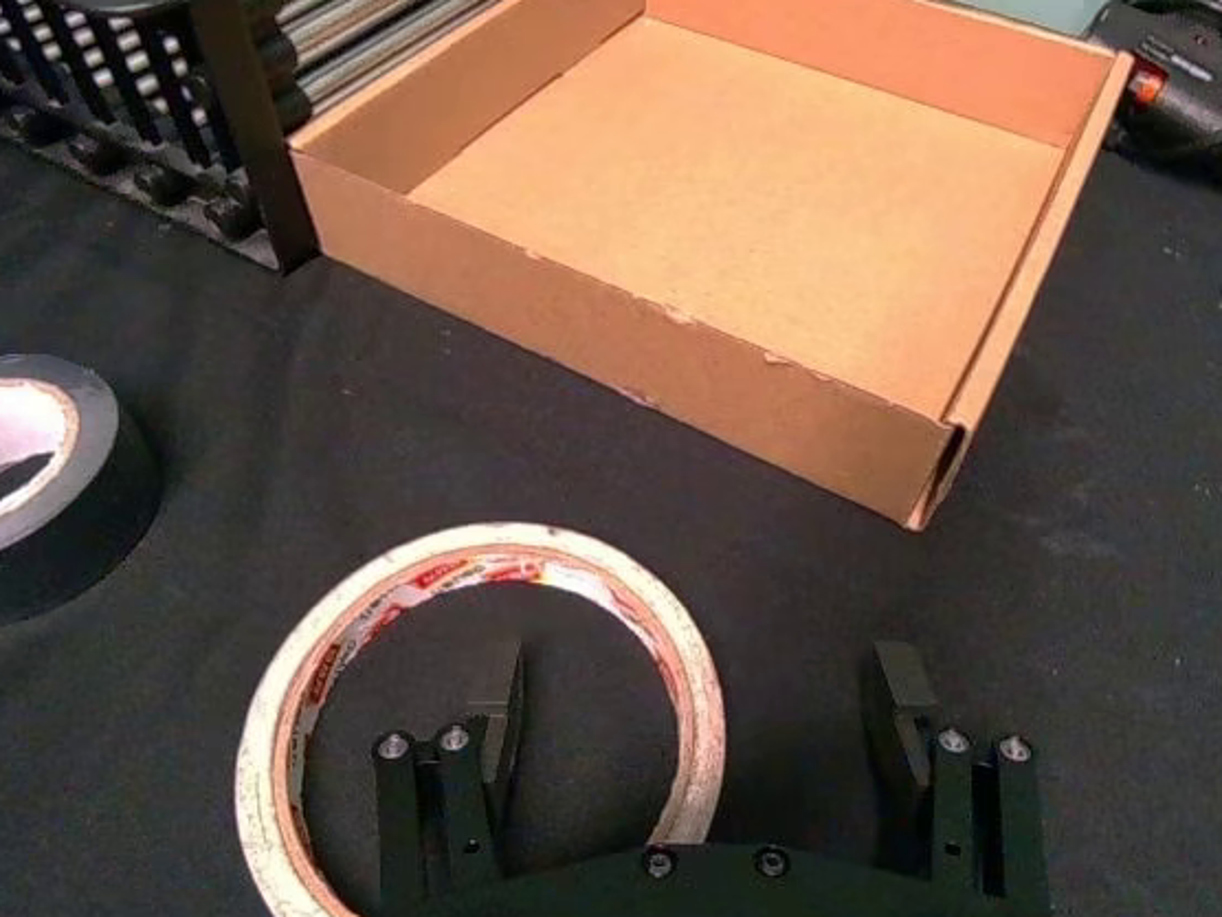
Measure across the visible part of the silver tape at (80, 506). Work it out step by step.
True span ≈ 5.7 cm
Edge pixels: (59, 359), (59, 603)
Apparent span = 603 − 359 = 244 px
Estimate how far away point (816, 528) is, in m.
0.211
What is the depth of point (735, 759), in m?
0.174
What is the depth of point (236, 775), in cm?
15.9
